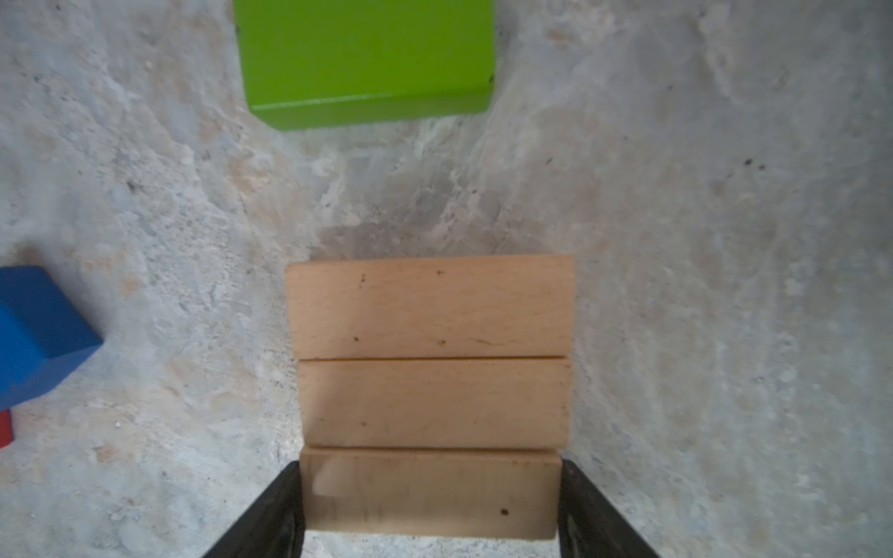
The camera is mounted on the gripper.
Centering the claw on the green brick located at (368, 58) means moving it 1 centimeter to the left and 10 centimeters up.
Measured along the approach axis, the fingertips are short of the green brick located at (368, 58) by 3 centimeters.
